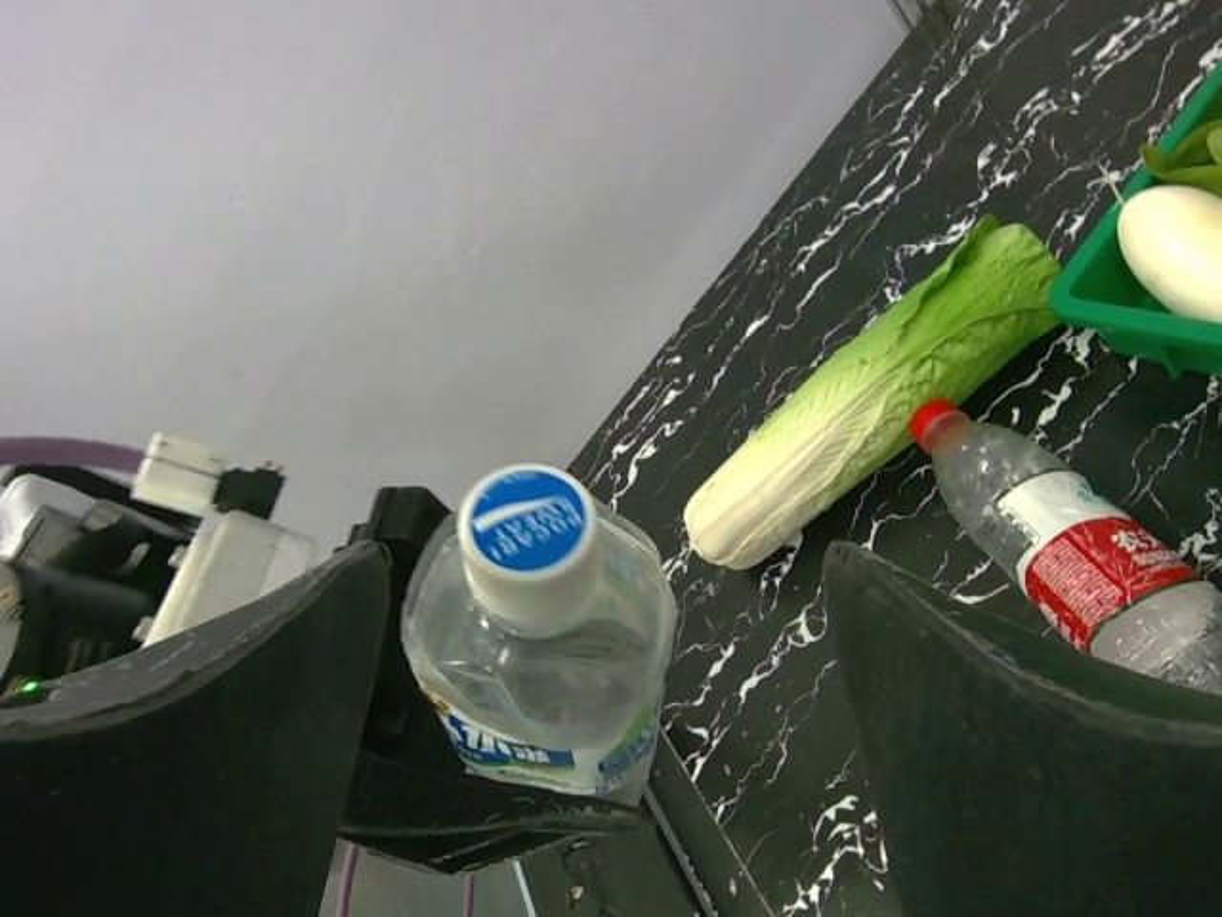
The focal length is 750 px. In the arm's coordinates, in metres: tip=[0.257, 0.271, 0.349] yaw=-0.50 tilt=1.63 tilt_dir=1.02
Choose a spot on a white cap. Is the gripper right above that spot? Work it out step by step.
White cap: pixel (527, 520)
Going straight down, the gripper lands at: (1142, 901)
Gap right in the image ~ -0.013 m
Gap up in the image ~ 0.012 m
Image right, in the arm's axes = (cos(yaw), sin(yaw)) = (cos(-0.50), sin(-0.50)) = (0.878, -0.479)
Image up, in the arm's axes = (-sin(yaw), cos(yaw)) = (0.479, 0.878)
Move = gap right * image right + gap up * image up = -0.013 * (0.878, -0.479) + 0.012 * (0.479, 0.878) = (-0.006, 0.017) m
New position = tip + move = (0.257, 0.271) + (-0.006, 0.017) = (0.251, 0.288) m
Length of the move = sqrt((-0.006)**2 + 0.017**2) = 0.018 m
Lined up (within 0.02 m)? 0.018 < 0.02, so yes
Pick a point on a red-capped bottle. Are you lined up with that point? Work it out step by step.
Red-capped bottle: pixel (1121, 597)
Going straight down, the gripper lands at: (1142, 901)
Gap right in the image ~ 0.057 m, ignoring height (the point only appears left of the landing spot because of the viewpoint)
Gap up in the image ~ 0.096 m
Image right, in the arm's axes = (cos(yaw), sin(yaw)) = (cos(-0.50), sin(-0.50)) = (0.878, -0.479)
Image up, in the arm's axes = (-sin(yaw), cos(yaw)) = (0.479, 0.878)
Move = gap right * image right + gap up * image up = 0.057 * (0.878, -0.479) + 0.096 * (0.479, 0.878) = (0.096, 0.057) m
New position = tip + move = (0.257, 0.271) + (0.096, 0.057) = (0.353, 0.328) m
Length of the move = sqrt(0.096**2 + 0.057**2) = 0.112 m
Lined up (within 0.02 m)? 0.112 >= 0.02, so no
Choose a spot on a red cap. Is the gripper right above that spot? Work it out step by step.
Red cap: pixel (930, 411)
Going straight down, the gripper lands at: (1142, 901)
Gap right in the image ~ 0.014 m, ignoring height (the point only appears left of the landing spot because of the viewpoint)
Gap up in the image ~ 0.261 m
Image right, in the arm's axes = (cos(yaw), sin(yaw)) = (cos(-0.50), sin(-0.50)) = (0.878, -0.479)
Image up, in the arm's axes = (-sin(yaw), cos(yaw)) = (0.479, 0.878)
Move = gap right * image right + gap up * image up = 0.014 * (0.878, -0.479) + 0.261 * (0.479, 0.878) = (0.137, 0.222) m
New position = tip + move = (0.257, 0.271) + (0.137, 0.222) = (0.394, 0.493) m
Length of the move = sqrt(0.137**2 + 0.222**2) = 0.261 m
Lined up (within 0.02 m)? 0.261 >= 0.02, so no
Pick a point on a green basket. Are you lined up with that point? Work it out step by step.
Green basket: pixel (1096, 295)
Going straight down, the gripper lands at: (1142, 901)
Gap right in the image ~ 0.123 m, ignoring height (the point only appears left of the landing spot because of the viewpoint)
Gap up in the image ~ 0.272 m
Image right, in the arm's axes = (cos(yaw), sin(yaw)) = (cos(-0.50), sin(-0.50)) = (0.878, -0.479)
Image up, in the arm's axes = (-sin(yaw), cos(yaw)) = (0.479, 0.878)
Move = gap right * image right + gap up * image up = 0.123 * (0.878, -0.479) + 0.272 * (0.479, 0.878) = (0.238, 0.180) m
New position = tip + move = (0.257, 0.271) + (0.238, 0.180) = (0.495, 0.451) m
Length of the move = sqrt(0.238**2 + 0.180**2) = 0.298 m
Lined up (within 0.02 m)? 0.298 >= 0.02, so no
